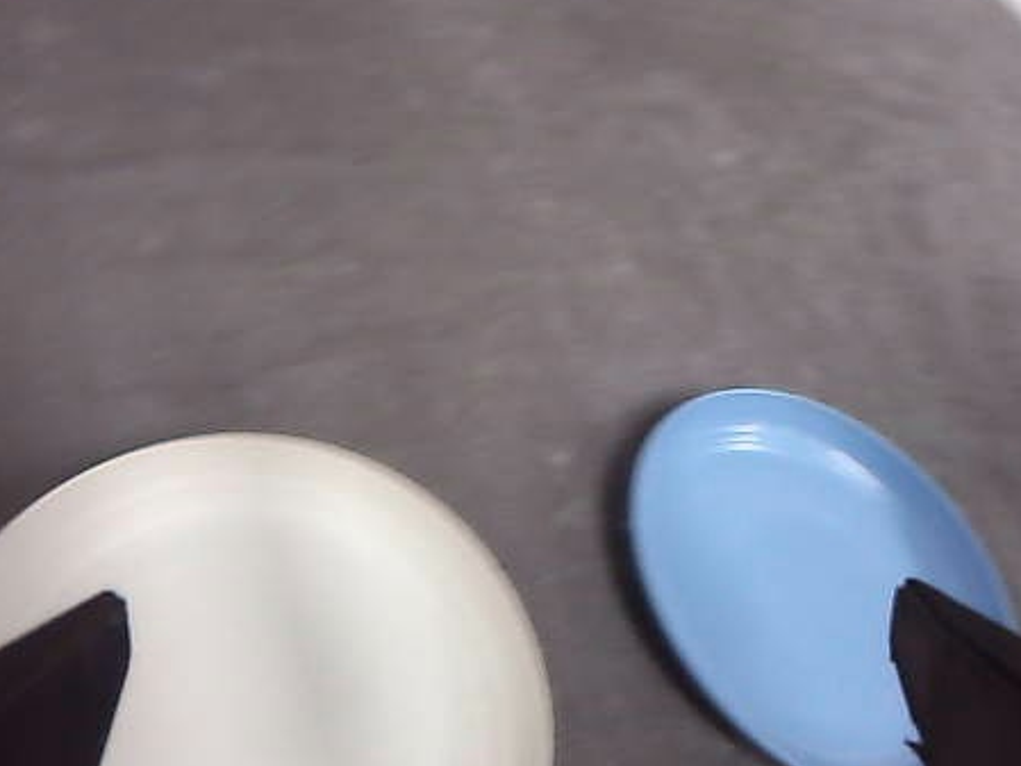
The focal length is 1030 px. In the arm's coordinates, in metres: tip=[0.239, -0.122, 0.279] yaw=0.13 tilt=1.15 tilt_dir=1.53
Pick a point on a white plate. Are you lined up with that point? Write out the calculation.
White plate: at (274, 664)
Going straight down, the gripper lands: below the picture
Offset right in the picture ≈ -0.002 m
Offset up in the picture ≈ 0.117 m
Picture right, in the arm's axes = (cos(yaw), sin(yaw)) = (cos(0.13), sin(0.13)) = (0.992, 0.130)
Picture up, in the arm's axes = (-sin(yaw), cos(yaw)) = (-0.130, 0.992)
Move = offset right · picture right + offset up · picture up = -0.002 · (0.992, 0.130) + 0.117 · (-0.130, 0.992) = (-0.017, 0.116) m
New position = tip + move = (0.239, -0.122) + (-0.017, 0.116) = (0.222, -0.006) m
Distance to move = √((-0.017)² + 0.116²) = 0.117 m
Lined up (within 0.02 m)? 0.117 ≥ 0.02, so no
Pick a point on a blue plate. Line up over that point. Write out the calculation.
Blue plate: at (806, 583)
Going straight down, the gripper lands: below the picture
Offset right in the picture ≈ 0.235 m
Offset up in the picture ≈ 0.198 m
Picture right, in the arm's axes = (cos(yaw), sin(yaw)) = (cos(0.13), sin(0.13)) = (0.992, 0.130)
Picture up, in the arm's axes = (-sin(yaw), cos(yaw)) = (-0.130, 0.992)
Move = offset right · picture right + offset up · picture up = 0.235 · (0.992, 0.130) + 0.198 · (-0.130, 0.992) = (0.207, 0.227) m
New position = tip + move = (0.239, -0.122) + (0.207, 0.227) = (0.446, 0.105) m
Distance to move = √(0.207² + 0.227²) = 0.307 m
Lined up before the move (within 0.02 m)? 0.307 ≥ 0.02, so no
